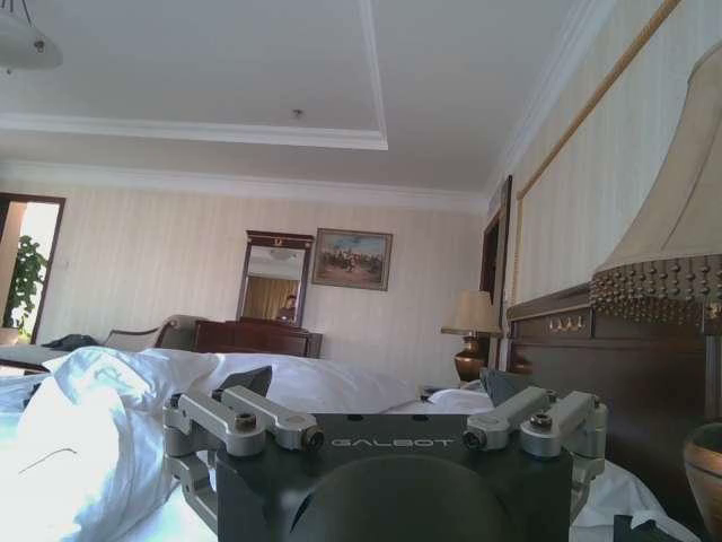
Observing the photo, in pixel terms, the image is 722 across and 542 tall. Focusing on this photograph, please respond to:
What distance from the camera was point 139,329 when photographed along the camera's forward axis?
4804mm

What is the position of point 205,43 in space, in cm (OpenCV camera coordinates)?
(-94.1, -145.0, 274.6)

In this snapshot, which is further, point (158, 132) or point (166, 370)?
point (158, 132)

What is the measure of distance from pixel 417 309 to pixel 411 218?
0.956 m

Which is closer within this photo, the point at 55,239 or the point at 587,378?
the point at 587,378

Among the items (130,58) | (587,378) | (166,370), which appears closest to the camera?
(166,370)

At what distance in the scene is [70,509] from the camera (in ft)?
2.613

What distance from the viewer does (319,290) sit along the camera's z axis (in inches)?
182.30

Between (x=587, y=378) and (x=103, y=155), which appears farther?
(x=103, y=155)

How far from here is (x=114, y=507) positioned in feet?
2.720

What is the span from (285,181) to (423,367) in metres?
2.459

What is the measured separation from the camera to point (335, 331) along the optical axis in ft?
14.919

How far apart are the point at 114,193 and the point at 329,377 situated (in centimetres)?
457.8

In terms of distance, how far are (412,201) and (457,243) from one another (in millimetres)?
643

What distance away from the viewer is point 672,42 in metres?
1.228

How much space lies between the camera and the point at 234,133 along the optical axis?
389.9 centimetres

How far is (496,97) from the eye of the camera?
2786mm

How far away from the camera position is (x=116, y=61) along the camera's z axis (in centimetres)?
304.5

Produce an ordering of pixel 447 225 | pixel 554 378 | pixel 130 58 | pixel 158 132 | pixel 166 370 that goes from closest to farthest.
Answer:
pixel 166 370
pixel 554 378
pixel 130 58
pixel 158 132
pixel 447 225

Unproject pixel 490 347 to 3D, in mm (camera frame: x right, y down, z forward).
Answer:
(1057, 572, 3477)

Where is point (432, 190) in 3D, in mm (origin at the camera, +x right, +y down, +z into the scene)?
(800, -881, 4612)

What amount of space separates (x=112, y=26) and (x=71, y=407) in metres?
2.669

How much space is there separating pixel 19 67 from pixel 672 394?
330.3cm
